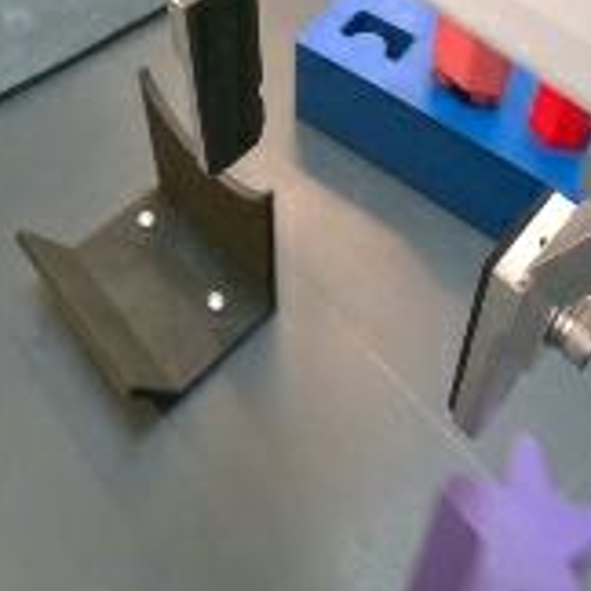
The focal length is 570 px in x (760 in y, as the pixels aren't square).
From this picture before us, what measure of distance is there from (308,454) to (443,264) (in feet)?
0.47

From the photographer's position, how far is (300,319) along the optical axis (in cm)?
36.5

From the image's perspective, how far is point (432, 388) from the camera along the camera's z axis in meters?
0.34

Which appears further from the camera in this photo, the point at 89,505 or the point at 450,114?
the point at 450,114

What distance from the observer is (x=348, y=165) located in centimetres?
43.9

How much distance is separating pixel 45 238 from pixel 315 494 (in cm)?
21.0

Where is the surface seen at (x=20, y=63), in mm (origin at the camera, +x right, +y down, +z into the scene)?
(-224, -141, 482)

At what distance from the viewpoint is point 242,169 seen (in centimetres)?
43.7

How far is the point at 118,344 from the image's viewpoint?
0.32m

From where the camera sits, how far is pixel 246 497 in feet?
1.00

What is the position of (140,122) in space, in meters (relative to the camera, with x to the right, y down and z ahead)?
(-0.122, -0.102, 0.465)

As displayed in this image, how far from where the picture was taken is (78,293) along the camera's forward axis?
0.34 metres

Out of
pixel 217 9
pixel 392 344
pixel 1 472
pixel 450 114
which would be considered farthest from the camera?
pixel 450 114

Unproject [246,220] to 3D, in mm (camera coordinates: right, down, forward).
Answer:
(-28, -32, 337)

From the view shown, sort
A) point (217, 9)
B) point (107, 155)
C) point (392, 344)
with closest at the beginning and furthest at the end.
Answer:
point (217, 9)
point (392, 344)
point (107, 155)

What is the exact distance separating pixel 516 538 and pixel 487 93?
0.968ft

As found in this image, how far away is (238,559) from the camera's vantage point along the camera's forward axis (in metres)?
0.29

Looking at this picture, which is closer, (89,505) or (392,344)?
(89,505)

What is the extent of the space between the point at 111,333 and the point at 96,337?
0.02m

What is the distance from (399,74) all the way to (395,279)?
0.11 meters

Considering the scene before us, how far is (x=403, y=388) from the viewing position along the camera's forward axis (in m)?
0.34

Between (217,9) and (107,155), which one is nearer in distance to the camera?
(217,9)

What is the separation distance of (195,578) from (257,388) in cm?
9.2
